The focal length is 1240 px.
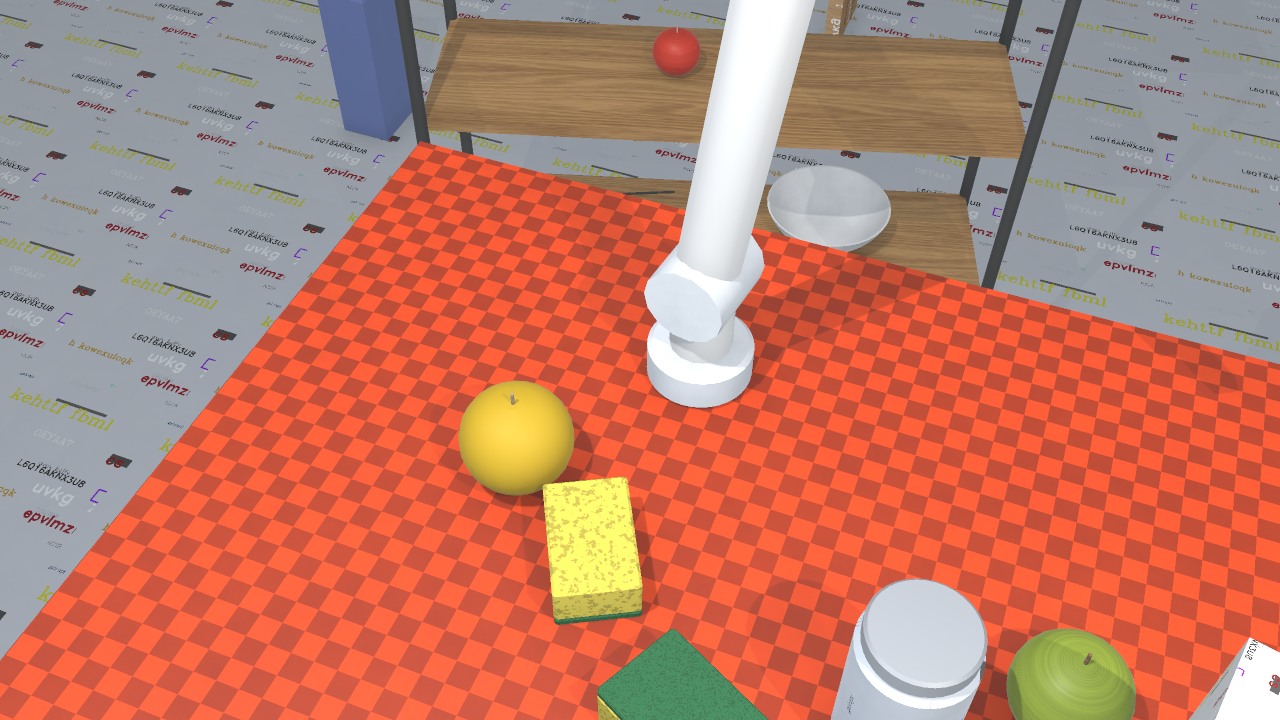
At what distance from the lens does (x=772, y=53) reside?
0.72 m

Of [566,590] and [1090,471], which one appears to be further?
[1090,471]

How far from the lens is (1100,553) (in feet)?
2.85

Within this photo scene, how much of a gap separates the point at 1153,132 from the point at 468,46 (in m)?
1.53

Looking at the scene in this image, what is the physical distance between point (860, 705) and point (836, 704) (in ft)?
0.17

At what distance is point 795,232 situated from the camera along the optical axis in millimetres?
1903

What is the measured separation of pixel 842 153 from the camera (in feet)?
8.24

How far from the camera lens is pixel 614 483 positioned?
0.86 meters

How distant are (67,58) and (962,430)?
95.36 inches

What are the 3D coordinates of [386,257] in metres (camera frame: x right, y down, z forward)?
(-0.216, -0.087, 1.062)

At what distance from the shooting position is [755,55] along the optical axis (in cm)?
71.8

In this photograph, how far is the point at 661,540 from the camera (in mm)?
872

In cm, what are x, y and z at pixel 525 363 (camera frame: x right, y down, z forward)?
(-9.0, 0.3, 98.2)

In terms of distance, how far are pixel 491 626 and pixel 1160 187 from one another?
80.27 inches

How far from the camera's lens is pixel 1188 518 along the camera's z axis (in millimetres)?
888

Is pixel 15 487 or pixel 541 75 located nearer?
pixel 541 75

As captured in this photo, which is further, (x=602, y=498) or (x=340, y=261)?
(x=340, y=261)

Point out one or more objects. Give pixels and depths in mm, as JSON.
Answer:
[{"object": "sponge", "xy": [592, 551], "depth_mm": 821}]
